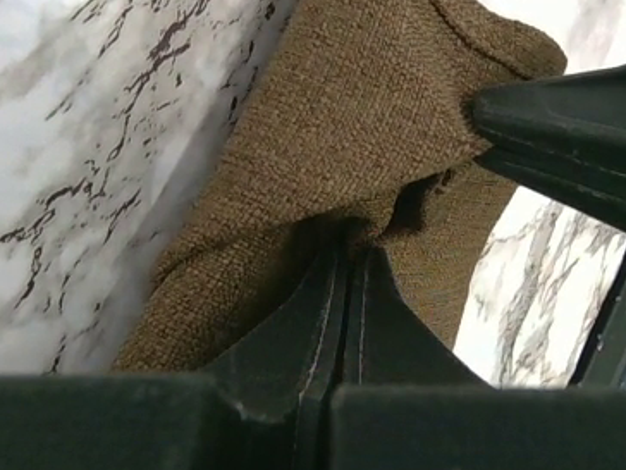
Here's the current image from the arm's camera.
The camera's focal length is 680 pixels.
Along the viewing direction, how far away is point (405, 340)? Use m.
0.091 m

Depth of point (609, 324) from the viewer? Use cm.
32.6 cm

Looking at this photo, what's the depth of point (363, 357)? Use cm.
8.6 cm

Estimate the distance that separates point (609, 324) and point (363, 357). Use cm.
27.9 cm

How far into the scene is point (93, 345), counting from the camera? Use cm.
12.6 cm

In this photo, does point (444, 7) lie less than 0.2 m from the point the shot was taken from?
Yes

